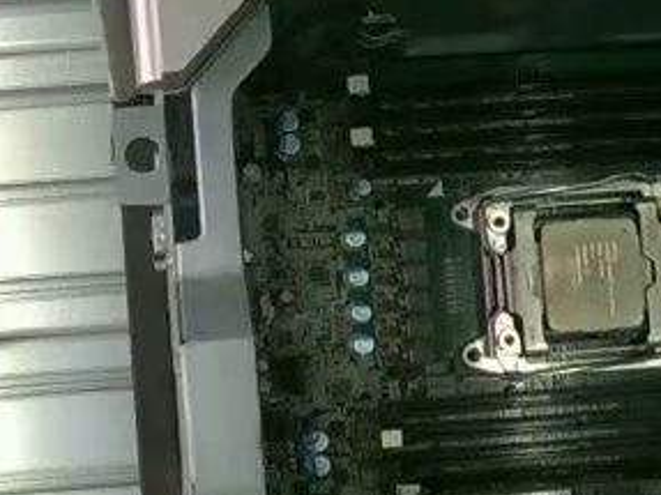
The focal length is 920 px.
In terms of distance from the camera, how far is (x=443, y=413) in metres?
0.36

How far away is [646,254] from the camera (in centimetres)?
38.2

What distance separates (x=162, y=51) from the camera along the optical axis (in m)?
0.21

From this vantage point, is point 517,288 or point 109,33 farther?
point 517,288

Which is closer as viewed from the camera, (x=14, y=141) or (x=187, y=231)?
(x=187, y=231)

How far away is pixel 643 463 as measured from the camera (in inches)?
14.84

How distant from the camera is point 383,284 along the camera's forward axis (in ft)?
1.21

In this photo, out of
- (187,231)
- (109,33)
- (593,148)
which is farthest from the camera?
(593,148)

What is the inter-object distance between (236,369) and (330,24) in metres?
0.17

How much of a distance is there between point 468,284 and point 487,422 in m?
0.06

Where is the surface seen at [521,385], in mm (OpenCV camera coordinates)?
(74, 55, 372)

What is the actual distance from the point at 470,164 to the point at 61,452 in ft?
0.66

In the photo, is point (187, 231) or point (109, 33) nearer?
point (187, 231)

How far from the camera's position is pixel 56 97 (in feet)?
1.22

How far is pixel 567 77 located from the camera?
15.32 inches

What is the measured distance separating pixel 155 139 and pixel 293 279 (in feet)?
0.48

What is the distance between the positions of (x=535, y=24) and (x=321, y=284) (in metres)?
0.13

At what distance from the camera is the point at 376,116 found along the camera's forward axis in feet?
1.22

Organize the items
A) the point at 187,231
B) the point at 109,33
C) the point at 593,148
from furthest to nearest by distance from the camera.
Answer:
1. the point at 593,148
2. the point at 109,33
3. the point at 187,231

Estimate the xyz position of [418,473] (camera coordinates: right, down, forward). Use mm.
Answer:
(33, 88, 358)

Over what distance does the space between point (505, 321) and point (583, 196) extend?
0.06 metres

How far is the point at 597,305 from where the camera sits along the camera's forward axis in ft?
1.23

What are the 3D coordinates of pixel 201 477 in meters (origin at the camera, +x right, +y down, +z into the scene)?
(-0.029, 0.052, 0.200)
